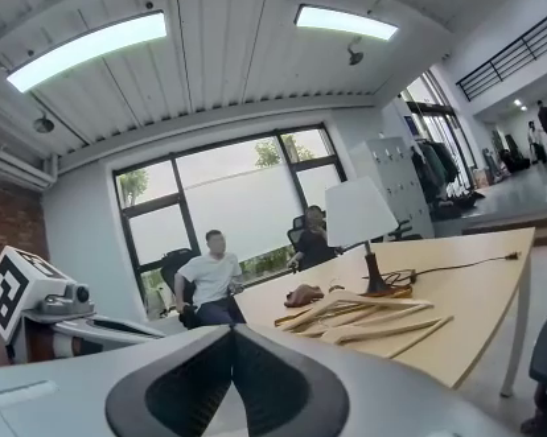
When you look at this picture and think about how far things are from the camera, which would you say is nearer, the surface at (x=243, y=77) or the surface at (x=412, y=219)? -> The surface at (x=243, y=77)
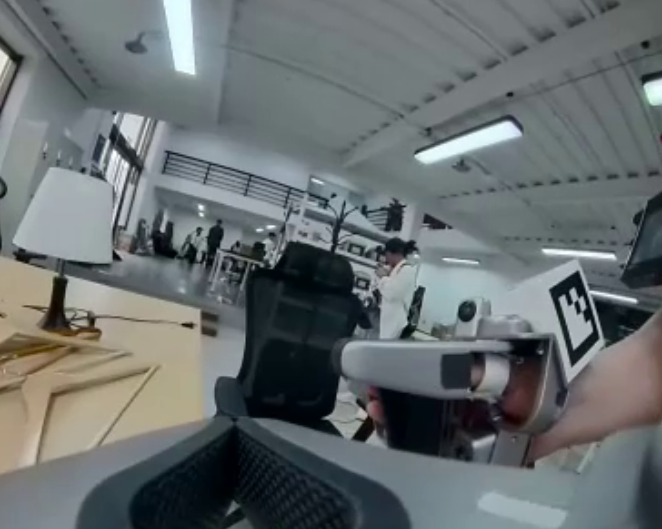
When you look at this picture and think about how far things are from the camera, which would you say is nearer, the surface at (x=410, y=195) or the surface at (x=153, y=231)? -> The surface at (x=153, y=231)
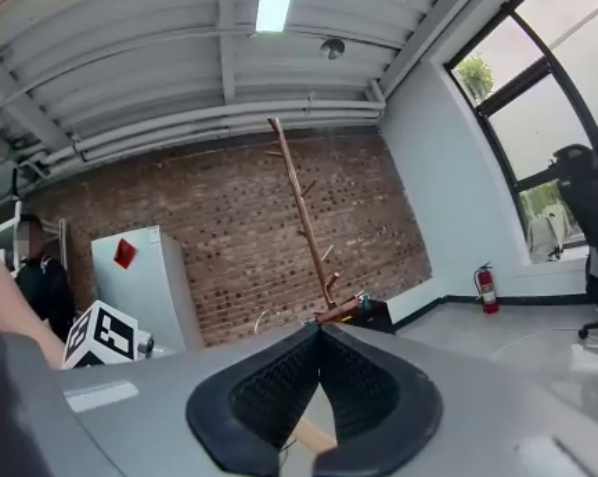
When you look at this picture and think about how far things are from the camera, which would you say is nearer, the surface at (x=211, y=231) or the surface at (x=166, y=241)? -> The surface at (x=166, y=241)
